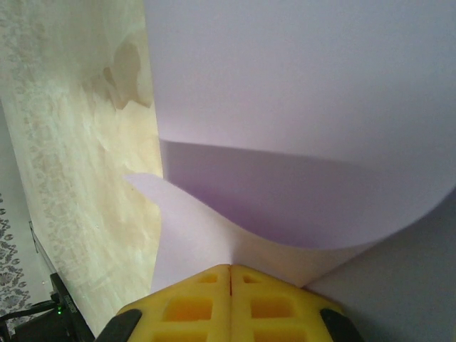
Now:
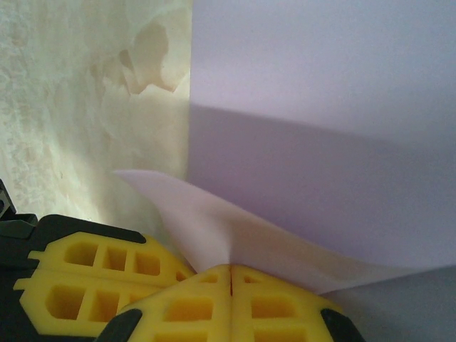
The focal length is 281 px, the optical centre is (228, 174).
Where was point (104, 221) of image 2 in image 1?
[108, 228]
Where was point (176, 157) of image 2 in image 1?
[157, 170]
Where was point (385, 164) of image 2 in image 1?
[328, 182]
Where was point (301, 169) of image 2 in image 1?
[258, 185]
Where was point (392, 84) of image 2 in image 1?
[328, 103]
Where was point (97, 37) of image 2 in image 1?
[85, 55]
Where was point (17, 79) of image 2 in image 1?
[28, 94]
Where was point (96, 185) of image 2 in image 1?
[98, 194]
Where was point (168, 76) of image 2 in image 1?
[143, 93]
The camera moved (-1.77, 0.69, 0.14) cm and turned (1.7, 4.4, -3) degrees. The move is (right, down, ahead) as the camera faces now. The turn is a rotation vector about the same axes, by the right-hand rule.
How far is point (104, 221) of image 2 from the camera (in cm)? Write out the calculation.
In image 1: (108, 228)
Lens distortion: small
Without the rotation = (108, 228) rotated by (-1.7, -4.4, 3) degrees = (78, 232)
Parallax in x = 78 − 104 = -26 px
Pixels from centre = 78 − 228 = -150 px
Depth = (focal length × move right − pixels from centre × move ahead) ÷ parallax = (281 × (-1.77) − (-150) × 0.14) ÷ (-26) = (-497.37 − (-21)) ÷ (-26) = -476.37 ÷ (-26) = 18.3 cm
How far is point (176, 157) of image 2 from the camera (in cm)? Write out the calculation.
In image 1: (157, 170)
Lens distortion: small
Without the rotation = (157, 170) rotated by (-1.7, -4.4, 3) degrees = (134, 174)
Parallax in x = 134 − 176 = -42 px
Pixels from centre = 134 − 228 = -94 px
Depth = (focal length × move right − pixels from centre × move ahead) ÷ parallax = (281 × (-1.77) − (-94) × 0.14) ÷ (-42) = (-497.37 − (-13.16)) ÷ (-42) = -484.21 ÷ (-42) = 11.5 cm
